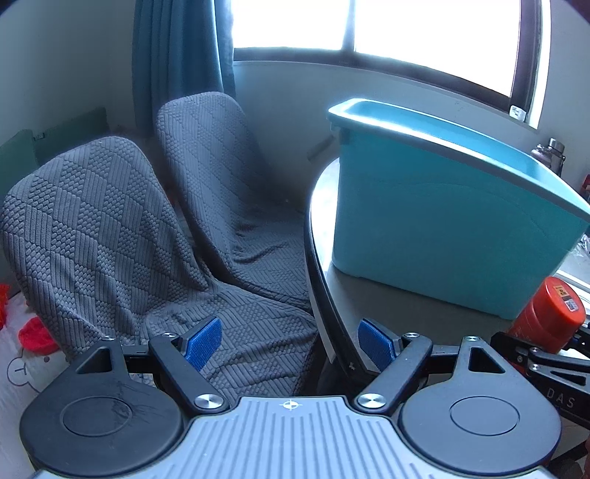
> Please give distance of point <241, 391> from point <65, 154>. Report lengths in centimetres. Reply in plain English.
That's roughly 57.8 centimeters.
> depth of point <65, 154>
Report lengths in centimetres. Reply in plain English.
Depth: 36.7 centimeters.
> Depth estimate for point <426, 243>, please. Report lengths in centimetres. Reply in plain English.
Depth: 24.7 centimeters.
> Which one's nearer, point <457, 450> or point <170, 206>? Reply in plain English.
Closer: point <457, 450>
